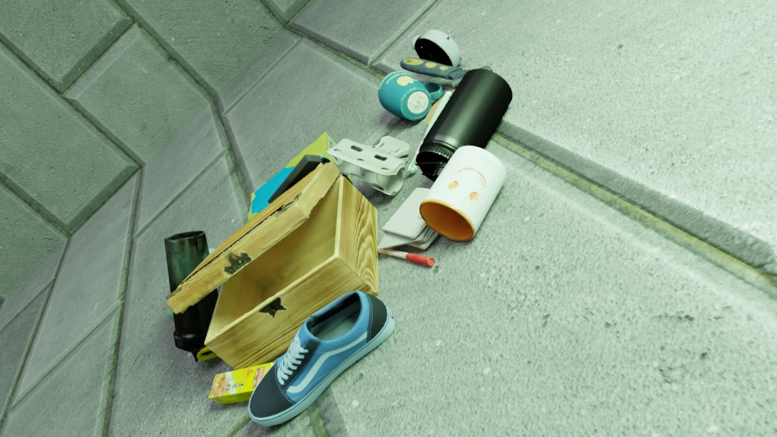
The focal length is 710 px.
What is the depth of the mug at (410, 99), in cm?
135.9
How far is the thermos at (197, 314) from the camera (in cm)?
123.3
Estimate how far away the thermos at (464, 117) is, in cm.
108.7
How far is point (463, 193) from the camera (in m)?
0.920
